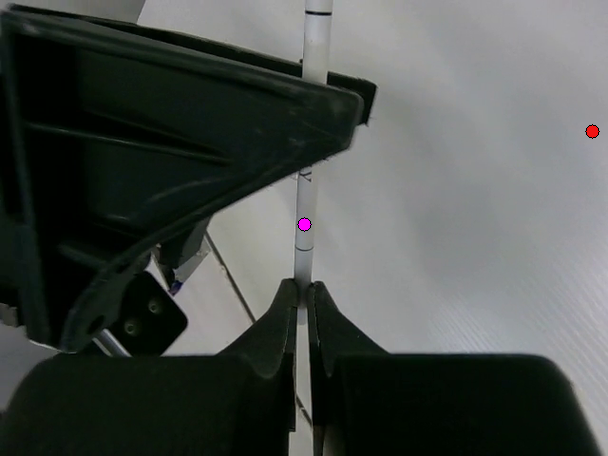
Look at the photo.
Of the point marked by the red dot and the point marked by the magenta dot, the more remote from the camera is the point marked by the red dot.
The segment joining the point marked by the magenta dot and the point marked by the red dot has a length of 0.24 m.
